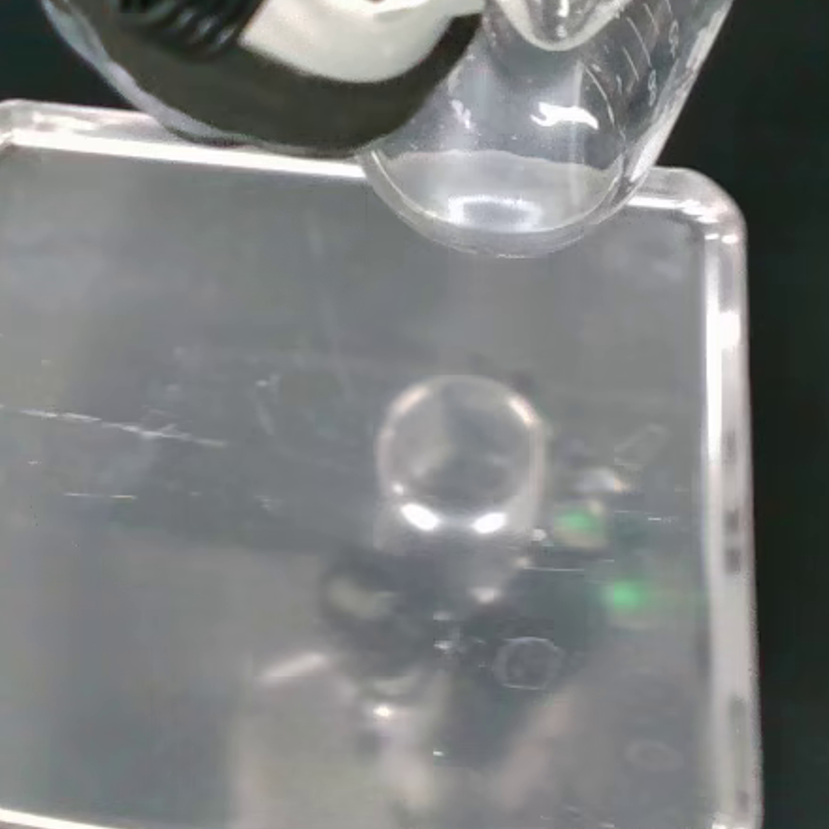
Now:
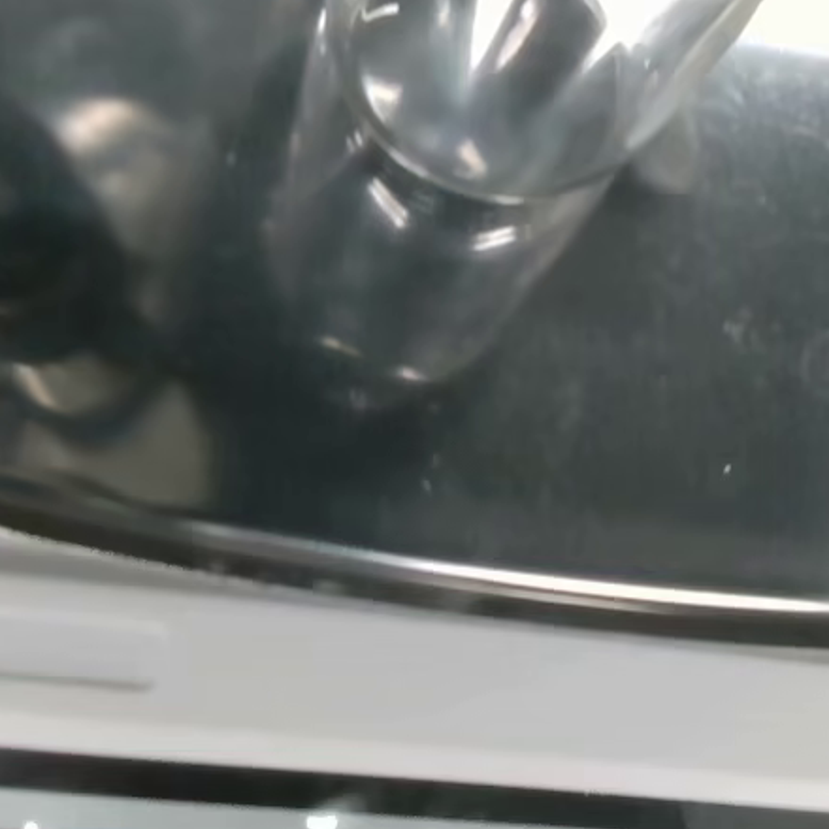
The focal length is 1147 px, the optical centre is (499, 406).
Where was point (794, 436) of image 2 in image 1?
[485, 719]
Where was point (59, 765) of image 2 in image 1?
out of view
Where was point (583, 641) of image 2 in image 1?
out of view
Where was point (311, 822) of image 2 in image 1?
out of view
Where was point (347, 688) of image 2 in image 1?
out of view
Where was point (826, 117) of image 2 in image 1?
[517, 477]
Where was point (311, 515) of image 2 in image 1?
[133, 807]
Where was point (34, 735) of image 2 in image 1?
out of view
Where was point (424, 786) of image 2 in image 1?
out of view
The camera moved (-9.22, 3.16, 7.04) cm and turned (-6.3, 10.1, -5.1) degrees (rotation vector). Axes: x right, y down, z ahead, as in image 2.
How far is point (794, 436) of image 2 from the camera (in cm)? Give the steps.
Match in image 1: (485, 719)
Lens distortion: small
Corrected for the turn = (485, 719) rotated by (6.3, -10.1, 5.1) degrees = (261, 580)
Disparity in x = 261 − 794 = -533 px
Pixels from centre = 261 − 499 = -238 px
Depth = (focal length × move right − pixels from centre × move ahead) / disparity = (1147 × (-9.22) − (-238) × 7.04) / (-533) = (-10575.34 − (-1675.52)) / (-533) = -8899.82 / (-533) = 16.7 cm
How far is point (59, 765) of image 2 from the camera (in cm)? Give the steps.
Match in image 1: out of view, so can't triangulate
Depth by eye ≈ 14.7 cm
